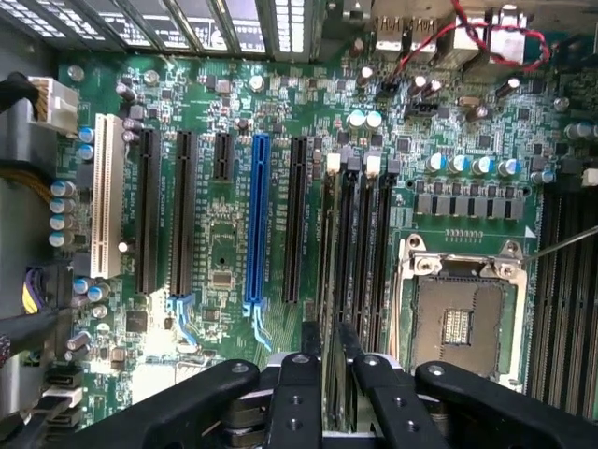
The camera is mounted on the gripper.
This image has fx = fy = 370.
| the spot at [292, 125] camera range | 0.20 meters. |
| the spot at [87, 330] observed depth | 0.20 meters. |
| camera proximity the spot at [196, 131] vs the spot at [537, 427] | The spot at [537, 427]. |
| line length the spot at [292, 125] to the spot at [537, 427] | 0.17 meters. |
| camera-to-spot at [300, 277] distance | 0.20 meters. |
| viewer distance to the spot at [483, 196] | 0.20 meters. |
| point-to-point distance the spot at [300, 277]–the spot at [87, 330] | 0.12 meters. |
